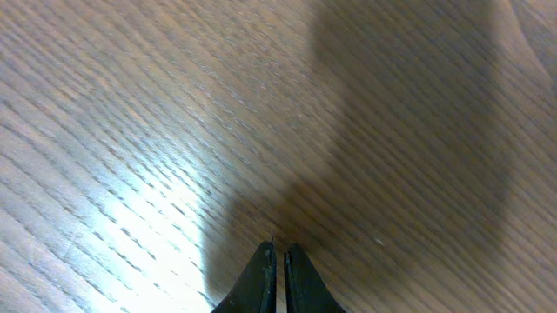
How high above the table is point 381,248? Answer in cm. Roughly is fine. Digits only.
0
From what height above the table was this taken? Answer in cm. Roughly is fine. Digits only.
10
